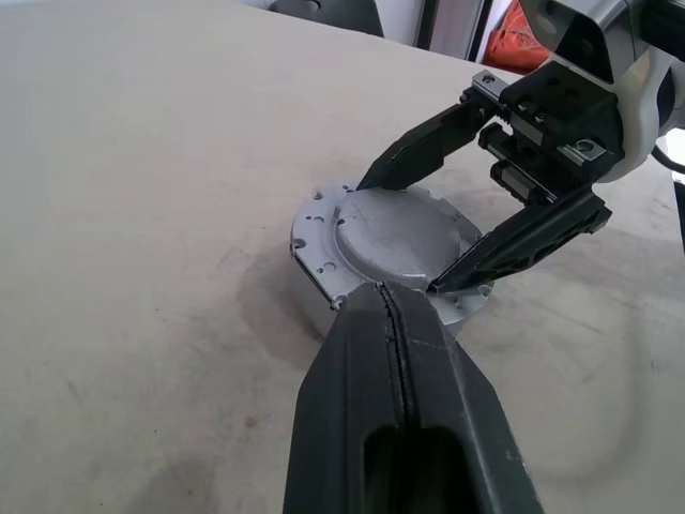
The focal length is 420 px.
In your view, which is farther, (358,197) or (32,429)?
(358,197)

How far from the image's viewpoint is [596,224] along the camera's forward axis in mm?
175

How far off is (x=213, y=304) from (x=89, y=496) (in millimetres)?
83

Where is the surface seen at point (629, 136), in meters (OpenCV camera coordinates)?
(0.117, -0.050, 0.171)

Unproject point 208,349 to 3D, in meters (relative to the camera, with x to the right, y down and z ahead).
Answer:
(-0.055, 0.037, 0.173)

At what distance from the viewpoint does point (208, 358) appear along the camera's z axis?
17.1 centimetres

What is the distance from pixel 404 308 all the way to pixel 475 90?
16.2 cm

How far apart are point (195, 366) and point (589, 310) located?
19.0 cm

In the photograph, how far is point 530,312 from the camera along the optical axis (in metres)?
0.21

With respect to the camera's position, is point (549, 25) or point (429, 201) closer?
point (549, 25)

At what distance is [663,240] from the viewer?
0.27m

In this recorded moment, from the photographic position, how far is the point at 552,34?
0.511 feet

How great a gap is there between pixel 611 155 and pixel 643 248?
0.13 meters

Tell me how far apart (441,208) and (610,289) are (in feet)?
0.35

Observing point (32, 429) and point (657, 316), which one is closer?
point (32, 429)

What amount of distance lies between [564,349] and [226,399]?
0.15m

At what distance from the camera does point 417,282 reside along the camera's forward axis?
173 mm

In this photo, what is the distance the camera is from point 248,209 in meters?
0.24

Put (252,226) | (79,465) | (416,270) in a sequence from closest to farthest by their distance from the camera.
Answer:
(79,465) < (416,270) < (252,226)

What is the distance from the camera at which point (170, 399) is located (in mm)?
156

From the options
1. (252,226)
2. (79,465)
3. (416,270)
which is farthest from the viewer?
(252,226)

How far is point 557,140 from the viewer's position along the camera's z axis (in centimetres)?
17.0

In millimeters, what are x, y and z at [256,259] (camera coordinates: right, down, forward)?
(-43, 0, 214)
